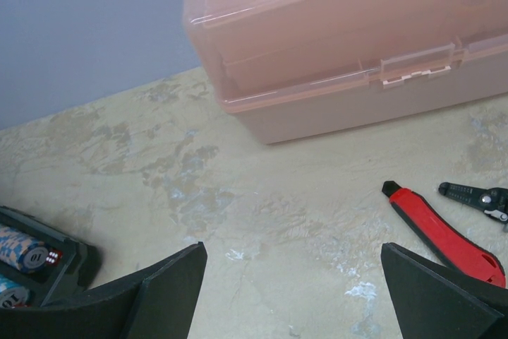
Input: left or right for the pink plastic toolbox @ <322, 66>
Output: To grasp the pink plastic toolbox @ <322, 66>, the jaws have to slide right.
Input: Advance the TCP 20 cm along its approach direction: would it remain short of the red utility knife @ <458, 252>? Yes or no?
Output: No.
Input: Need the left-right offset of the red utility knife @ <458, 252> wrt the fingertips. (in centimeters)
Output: Taken left-right from the claw, the red utility knife @ <458, 252> is located 16.8 cm right.
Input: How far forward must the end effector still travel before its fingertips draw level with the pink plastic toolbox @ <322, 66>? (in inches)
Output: To be level with the pink plastic toolbox @ <322, 66>, the gripper must still advance 8.9 in.
